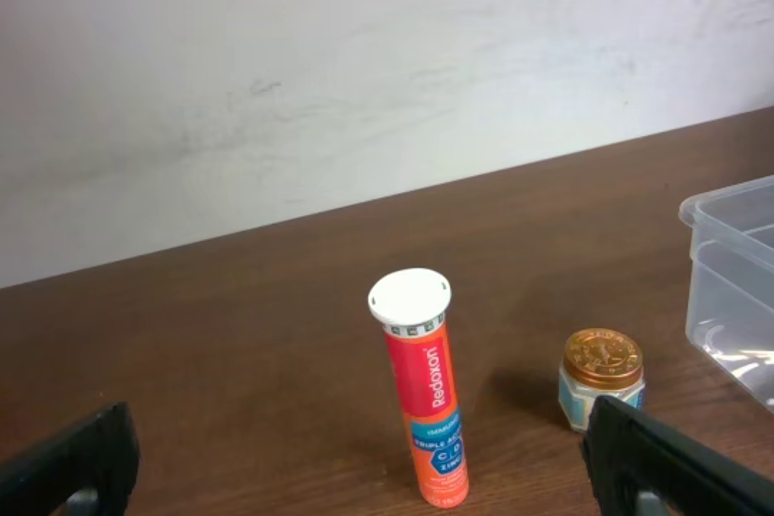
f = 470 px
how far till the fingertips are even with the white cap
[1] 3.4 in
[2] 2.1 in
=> 1
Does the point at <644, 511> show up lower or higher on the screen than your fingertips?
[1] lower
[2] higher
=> 1
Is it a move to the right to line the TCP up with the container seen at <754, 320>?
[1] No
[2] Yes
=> 2
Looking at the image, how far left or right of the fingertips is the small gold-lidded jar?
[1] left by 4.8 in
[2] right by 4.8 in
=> 2
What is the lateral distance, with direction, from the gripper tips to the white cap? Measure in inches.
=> right by 0.7 in
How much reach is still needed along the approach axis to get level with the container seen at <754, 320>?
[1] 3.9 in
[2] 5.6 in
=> 2
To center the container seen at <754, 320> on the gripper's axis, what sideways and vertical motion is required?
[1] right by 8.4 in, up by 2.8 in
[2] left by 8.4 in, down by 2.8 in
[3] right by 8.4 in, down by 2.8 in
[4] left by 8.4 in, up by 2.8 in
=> 3
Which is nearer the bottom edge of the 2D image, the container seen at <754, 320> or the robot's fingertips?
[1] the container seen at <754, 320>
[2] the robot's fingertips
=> 2
